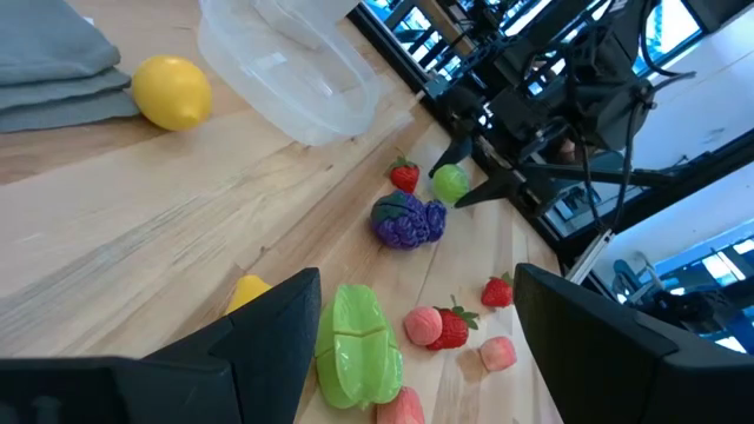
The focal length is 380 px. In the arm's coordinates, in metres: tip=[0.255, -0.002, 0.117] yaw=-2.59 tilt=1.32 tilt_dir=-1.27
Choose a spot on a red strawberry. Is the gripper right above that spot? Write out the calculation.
Red strawberry: pixel (460, 318)
Where the gripper would land: (199, 418)
Offset right in the image ~ 0.166 m
Offset up in the image ~ 0.115 m
Image right, in the arm's axes = (cos(yaw), sin(yaw)) = (cos(-2.59), sin(-2.59)) = (-0.852, -0.524)
Image up, in the arm's axes = (-sin(yaw), cos(yaw)) = (0.524, -0.852)
Move = offset right * image right + offset up * image up = 0.166 * (-0.852, -0.524) + 0.115 * (0.524, -0.852) = (-0.081, -0.185) m
Goal = tip + move = (0.255, -0.002) + (-0.081, -0.185) = (0.174, -0.187) m
Length of the move = sqrt((-0.081)**2 + (-0.185)**2) = 0.202 m
Lined up (within 0.02 m)? 0.202 >= 0.02, so no
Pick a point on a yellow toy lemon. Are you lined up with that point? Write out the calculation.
Yellow toy lemon: pixel (171, 84)
Where the gripper would land: (199, 418)
Offset right in the image ~ -0.097 m
Offset up in the image ~ 0.148 m
Image right, in the arm's axes = (cos(yaw), sin(yaw)) = (cos(-2.59), sin(-2.59)) = (-0.852, -0.524)
Image up, in the arm's axes = (-sin(yaw), cos(yaw)) = (0.524, -0.852)
Move = offset right * image right + offset up * image up = -0.097 * (-0.852, -0.524) + 0.148 * (0.524, -0.852) = (0.160, -0.075) m
Goal = tip + move = (0.255, -0.002) + (0.160, -0.075) = (0.415, -0.077) m
Length of the move = sqrt(0.160**2 + (-0.075)**2) = 0.177 m
Lined up (within 0.02 m)? 0.177 >= 0.02, so no
